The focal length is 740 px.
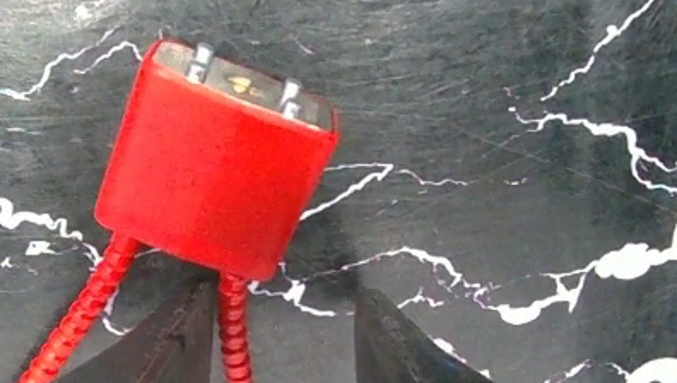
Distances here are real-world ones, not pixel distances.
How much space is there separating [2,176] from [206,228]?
0.041 m

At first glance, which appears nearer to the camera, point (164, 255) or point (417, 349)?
point (417, 349)

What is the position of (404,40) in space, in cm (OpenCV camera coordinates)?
(1.2, -2.8, 13.9)

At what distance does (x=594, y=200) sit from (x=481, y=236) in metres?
0.025

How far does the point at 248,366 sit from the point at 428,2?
0.080 metres

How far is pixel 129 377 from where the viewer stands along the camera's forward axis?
0.091 meters

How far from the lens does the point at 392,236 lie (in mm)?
153

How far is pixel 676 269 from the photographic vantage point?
0.170 metres

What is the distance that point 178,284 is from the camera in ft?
0.453

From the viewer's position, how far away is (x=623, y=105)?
15.4cm

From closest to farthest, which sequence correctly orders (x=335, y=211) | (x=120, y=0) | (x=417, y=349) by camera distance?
(x=417, y=349)
(x=120, y=0)
(x=335, y=211)

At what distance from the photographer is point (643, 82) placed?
153mm

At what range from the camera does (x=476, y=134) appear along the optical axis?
0.149m

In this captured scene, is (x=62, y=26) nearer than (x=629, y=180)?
Yes

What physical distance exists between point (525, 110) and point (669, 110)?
0.032m

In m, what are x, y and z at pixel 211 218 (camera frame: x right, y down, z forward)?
(-0.021, 0.004, 0.122)

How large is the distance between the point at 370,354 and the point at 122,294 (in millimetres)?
54

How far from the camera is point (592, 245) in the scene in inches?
6.44

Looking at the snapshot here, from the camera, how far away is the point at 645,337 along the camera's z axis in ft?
0.575

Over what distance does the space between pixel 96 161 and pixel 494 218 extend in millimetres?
81

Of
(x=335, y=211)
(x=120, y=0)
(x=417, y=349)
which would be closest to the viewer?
(x=417, y=349)

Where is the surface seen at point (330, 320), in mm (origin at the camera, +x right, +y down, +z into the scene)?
(-2, 27, 156)
